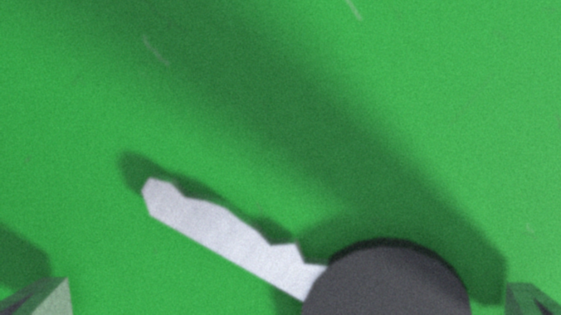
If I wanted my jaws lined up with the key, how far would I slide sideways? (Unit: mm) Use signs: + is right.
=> 5
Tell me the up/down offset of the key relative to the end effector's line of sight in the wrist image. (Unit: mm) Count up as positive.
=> 5
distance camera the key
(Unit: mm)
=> 100
